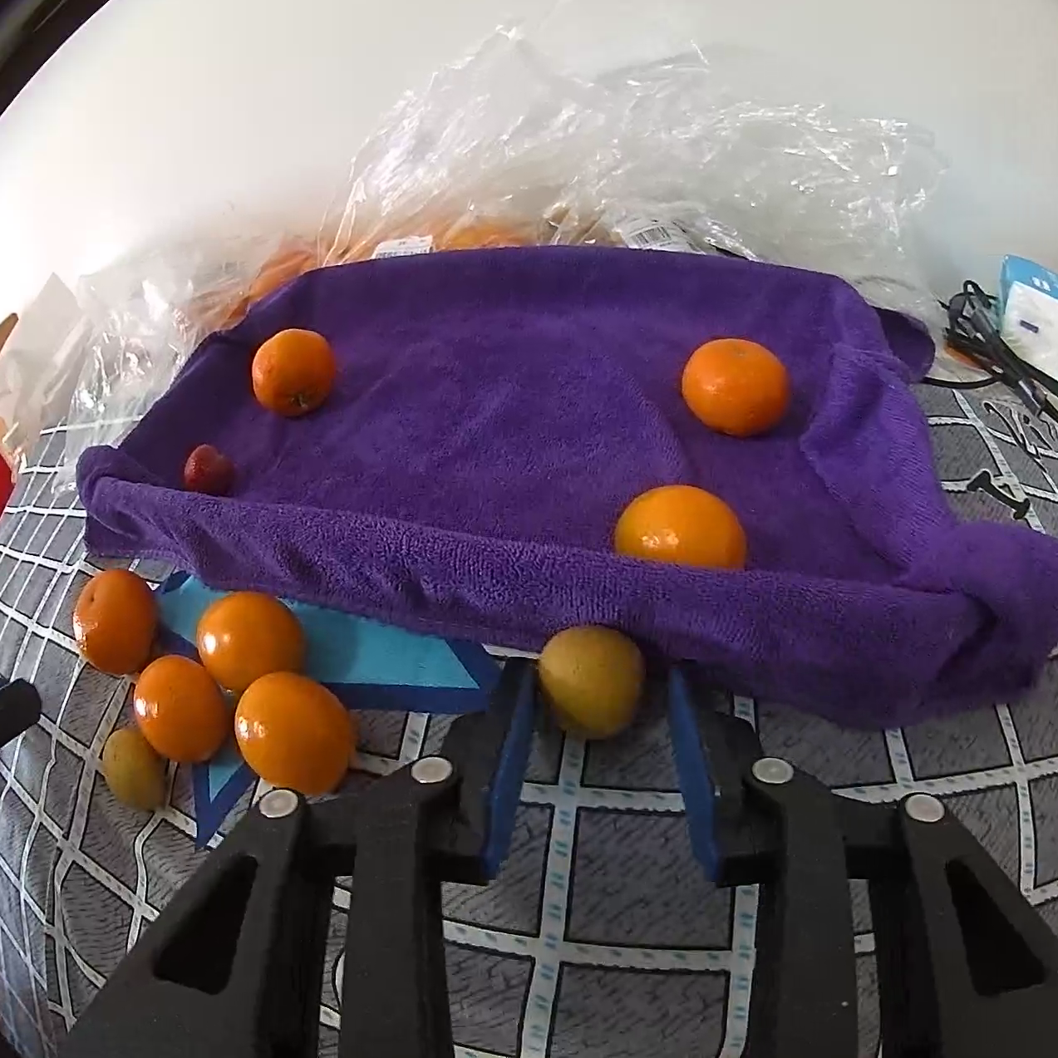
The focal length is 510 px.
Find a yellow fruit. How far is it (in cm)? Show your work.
Location: (589, 669)
Edges: (570, 731), (606, 628)
Size in the image = √((606 − 570)² + (731 − 628)²) = 109 px
Actual size ≈ 2.5 cm
Distance from the camera = focal length × actual size ÷ size in the image = 510 × 2.5 ÷ 109 = 11.7 cm
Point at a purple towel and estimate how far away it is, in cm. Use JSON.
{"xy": [506, 399], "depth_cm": 20.0}
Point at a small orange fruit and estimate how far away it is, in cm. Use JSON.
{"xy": [737, 384], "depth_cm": 16.9}
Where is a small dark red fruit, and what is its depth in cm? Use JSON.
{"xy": [210, 474], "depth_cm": 16.6}
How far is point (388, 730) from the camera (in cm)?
12.2
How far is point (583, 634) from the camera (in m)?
0.115
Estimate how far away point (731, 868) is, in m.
0.064
